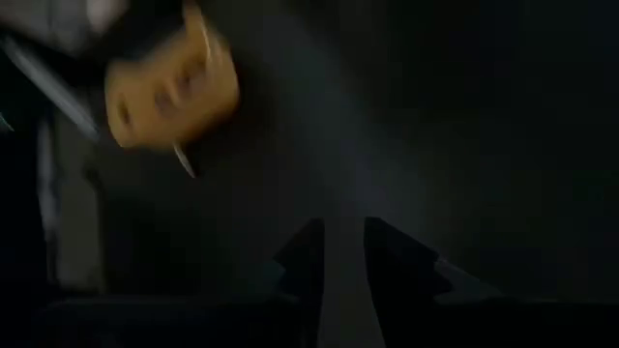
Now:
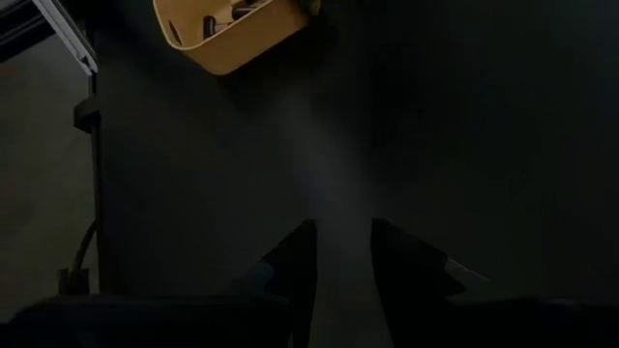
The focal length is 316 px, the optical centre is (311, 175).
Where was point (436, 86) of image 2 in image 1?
[340, 150]
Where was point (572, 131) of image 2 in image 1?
[446, 194]
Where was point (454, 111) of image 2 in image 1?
[352, 174]
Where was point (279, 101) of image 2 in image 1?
[225, 165]
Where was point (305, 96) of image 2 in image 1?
[243, 161]
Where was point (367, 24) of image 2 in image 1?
[290, 91]
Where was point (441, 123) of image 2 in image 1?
[341, 185]
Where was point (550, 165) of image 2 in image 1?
[425, 226]
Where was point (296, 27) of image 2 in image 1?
[233, 101]
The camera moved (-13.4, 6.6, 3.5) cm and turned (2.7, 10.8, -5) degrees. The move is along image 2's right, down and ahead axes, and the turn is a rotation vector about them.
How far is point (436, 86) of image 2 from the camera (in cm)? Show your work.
Same point in image 1: (340, 150)
Lens distortion: small
With the camera's turn undone = (340, 150) rotated by (-2.7, -10.8, 5) degrees = (282, 165)
Parallax in x = 282 - 436 = -154 px
Pixels from centre = 282 - 311 = -29 px
Depth = (focal length * move right - pixels from centre * move ahead) / parallax = (316 * (-13.4) - (-29) * 3.5) / (-154) = (-4234.4 - (-101.5)) / (-154) = -4132.9 / (-154) = 26.8 cm
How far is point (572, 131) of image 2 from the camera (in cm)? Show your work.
Same point in image 1: (446, 194)
Lens distortion: small
With the camera's turn undone = (446, 194) rotated by (-2.7, -10.8, 5) degrees = (378, 216)
Parallax in x = 378 - 572 = -194 px
Pixels from centre = 378 - 311 = 67 px
Depth = (focal length * move right - pixels from centre * move ahead) / parallax = (316 * (-13.4) - 67 * 3.5) / (-194) = (-4234.4 - 234.5) / (-194) = -4468.9 / (-194) = 23.0 cm
